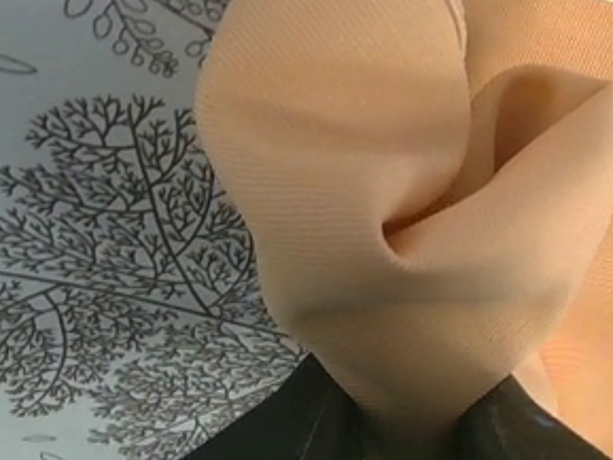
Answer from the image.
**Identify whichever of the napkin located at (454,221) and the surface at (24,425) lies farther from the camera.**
The surface at (24,425).

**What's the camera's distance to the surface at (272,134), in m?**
0.101 m.

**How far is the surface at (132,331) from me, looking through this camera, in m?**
0.154 m.

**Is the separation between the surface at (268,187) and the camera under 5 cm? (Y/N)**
N.

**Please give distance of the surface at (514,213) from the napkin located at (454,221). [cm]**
0.9 cm.

